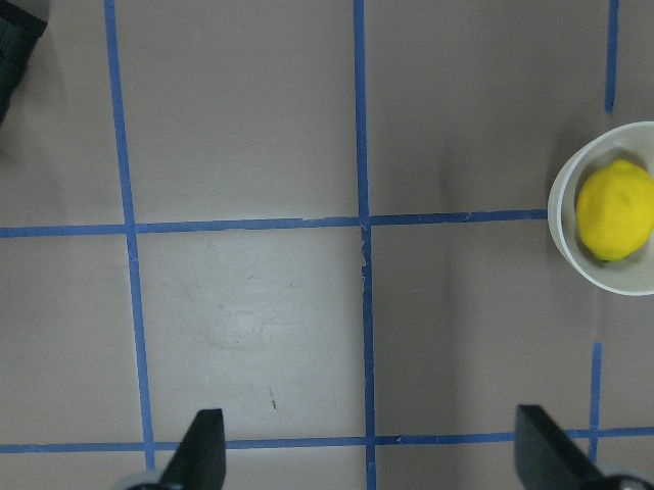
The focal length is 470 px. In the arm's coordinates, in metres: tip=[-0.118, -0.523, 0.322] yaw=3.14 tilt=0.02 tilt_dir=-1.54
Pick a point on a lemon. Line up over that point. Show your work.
Lemon: pixel (616, 196)
Going straight down, the gripper lands at: (344, 273)
Gap right in the picture ≈ 0.243 m
Gap up in the picture ≈ 0.073 m
Picture right, in the arm's axes = (cos(yaw), sin(yaw)) = (cos(3.14), sin(3.14)) = (-1.000, 0.002)
Picture up, in the arm's axes = (-sin(yaw), cos(yaw)) = (-0.002, -1.000)
Move = gap right × picture right + gap up × picture up = 0.243 × (-1.000, 0.002) + 0.073 × (-0.002, -1.000) = (-0.243, -0.073) m
Target = tip + move = (-0.118, -0.523) + (-0.243, -0.073) = (-0.361, -0.596) m
Distance to move = √((-0.243)² + (-0.073)²) = 0.254 m
Already lined up (within 0.02 m)? 0.254 ≥ 0.02, so no
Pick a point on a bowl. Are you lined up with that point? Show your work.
Bowl: pixel (629, 276)
Going straight down, the gripper lands at: (344, 273)
Gap right in the picture ≈ 0.270 m
Gap up in the picture ≈ -0.003 m
Picture right, in the arm's axes = (cos(yaw), sin(yaw)) = (cos(3.14), sin(3.14)) = (-1.000, 0.002)
Picture up, in the arm's axes = (-sin(yaw), cos(yaw)) = (-0.002, -1.000)
Move = gap right × picture right + gap up × picture up = 0.270 × (-1.000, 0.002) + (-0.003) × (-0.002, -1.000) = (-0.270, 0.004) m
Target = tip + move = (-0.118, -0.523) + (-0.270, 0.004) = (-0.388, -0.519) m
Distance to move = √((-0.270)² + 0.004²) = 0.270 m
Lined up (within 0.02 m)? 0.270 ≥ 0.02, so no
